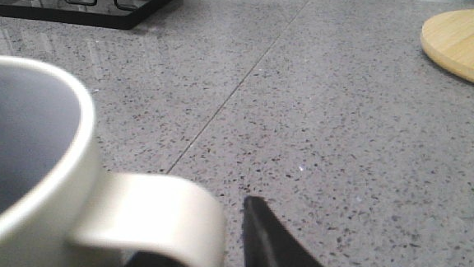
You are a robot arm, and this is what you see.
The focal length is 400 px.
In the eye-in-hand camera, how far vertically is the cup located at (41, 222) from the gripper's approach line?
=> 0.034 m up
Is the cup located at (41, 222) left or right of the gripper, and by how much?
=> 0.028 m left
